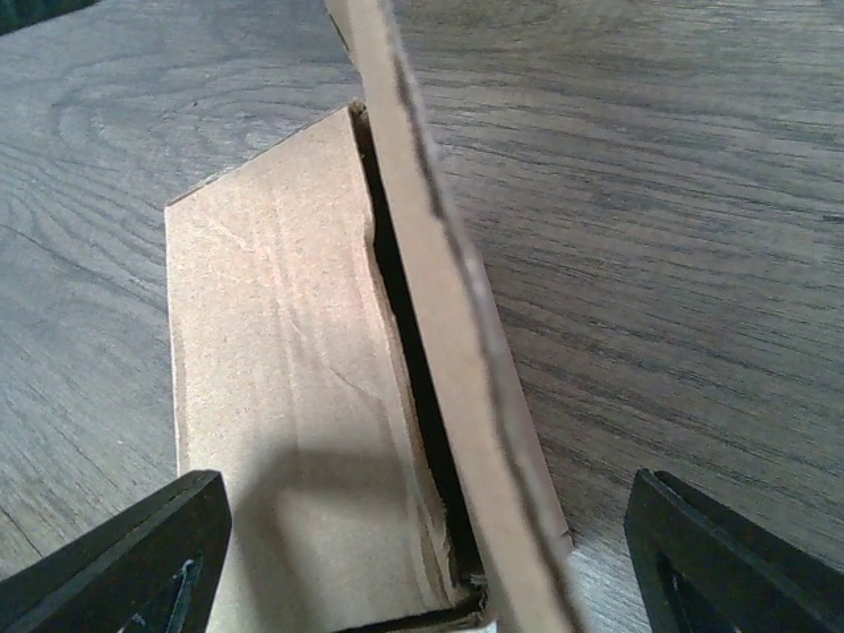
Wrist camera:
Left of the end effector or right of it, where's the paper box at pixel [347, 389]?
Looks like left.
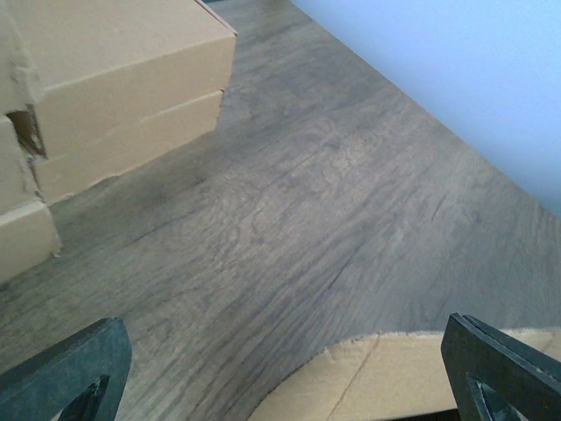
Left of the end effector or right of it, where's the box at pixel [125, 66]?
Looks like left.
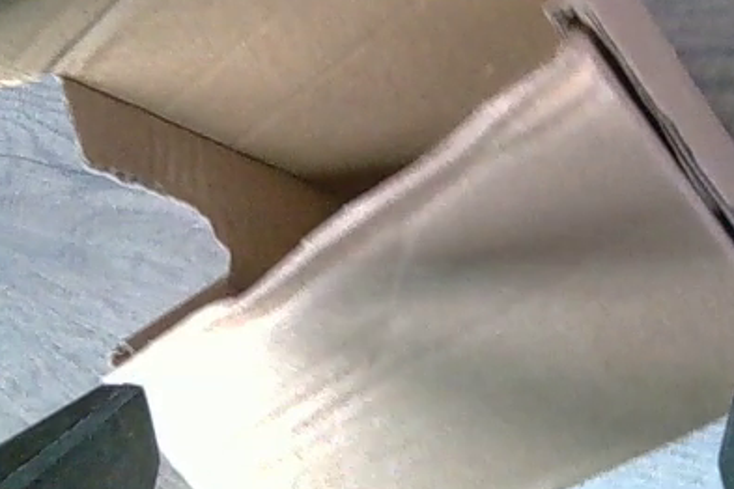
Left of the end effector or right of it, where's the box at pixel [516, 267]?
Looks like right.
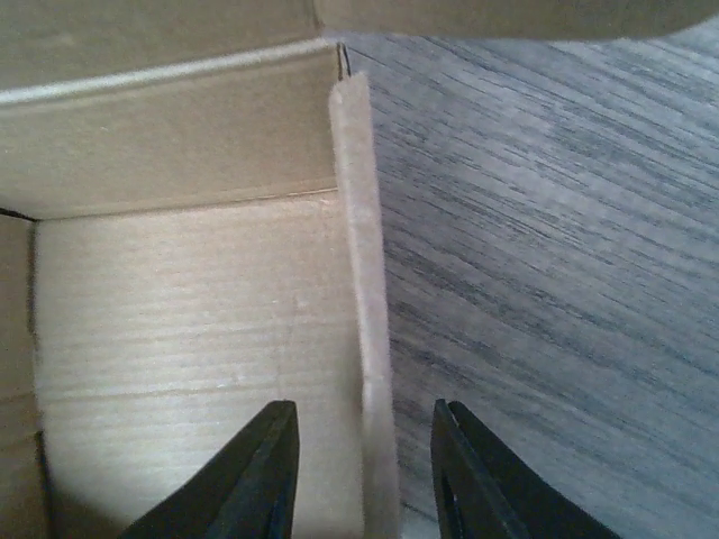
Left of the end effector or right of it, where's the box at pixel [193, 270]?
Looks like left.
